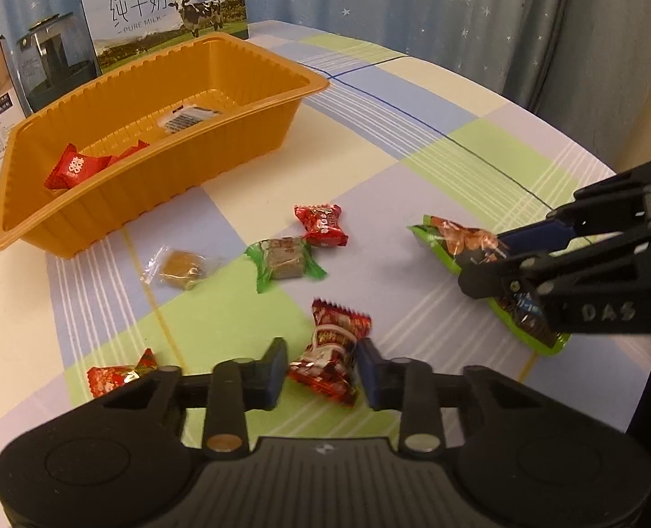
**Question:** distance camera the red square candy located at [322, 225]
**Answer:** Estimated at 0.205m.

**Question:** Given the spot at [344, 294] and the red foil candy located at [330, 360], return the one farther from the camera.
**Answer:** The spot at [344, 294], it's more distant.

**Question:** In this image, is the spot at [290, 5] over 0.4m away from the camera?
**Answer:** yes

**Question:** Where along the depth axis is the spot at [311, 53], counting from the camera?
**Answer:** Maybe 0.443m.

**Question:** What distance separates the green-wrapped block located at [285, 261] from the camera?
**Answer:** The green-wrapped block located at [285, 261] sits about 0.194m away.

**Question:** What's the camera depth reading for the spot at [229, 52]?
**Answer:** The camera is 0.309m from the spot at [229, 52].

